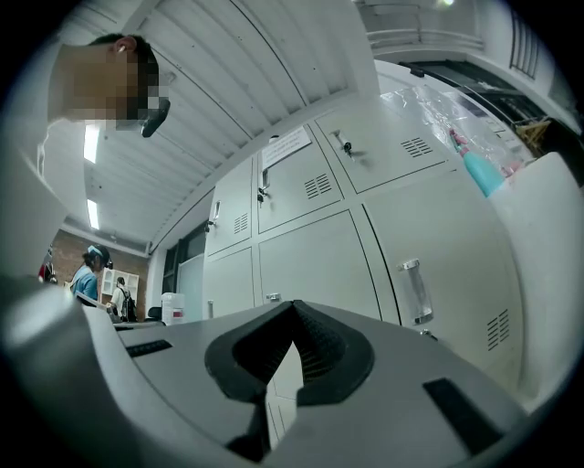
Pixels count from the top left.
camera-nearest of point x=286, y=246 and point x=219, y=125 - Point x=286, y=246
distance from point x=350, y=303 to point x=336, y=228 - 15.9cm
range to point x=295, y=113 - 123.7cm
